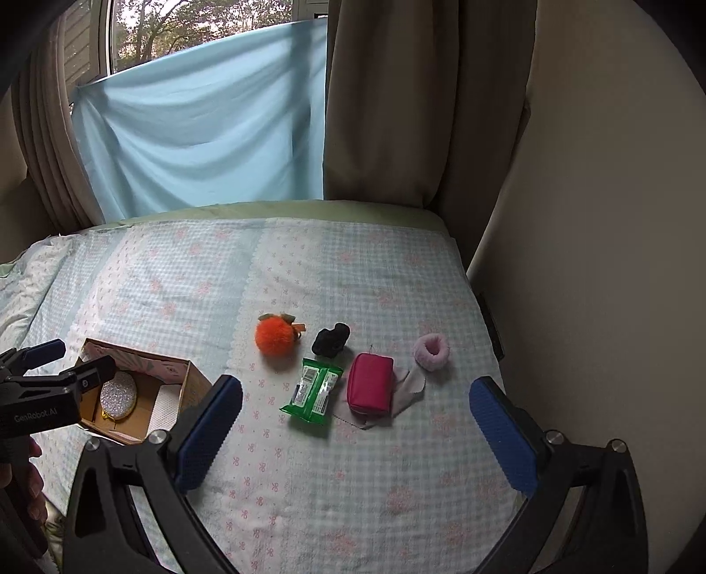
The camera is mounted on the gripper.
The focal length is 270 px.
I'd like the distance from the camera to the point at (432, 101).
It's roughly 52.1 centimeters from the lens.

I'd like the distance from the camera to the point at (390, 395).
It's roughly 40.0 centimeters from the lens.

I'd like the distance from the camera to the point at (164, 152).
It's roughly 74.9 centimeters from the lens.

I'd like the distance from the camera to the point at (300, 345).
It's roughly 48.2 centimeters from the lens.

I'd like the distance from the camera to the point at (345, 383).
It's roughly 44.0 centimeters from the lens.

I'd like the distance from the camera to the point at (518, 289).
It's roughly 61.8 centimeters from the lens.

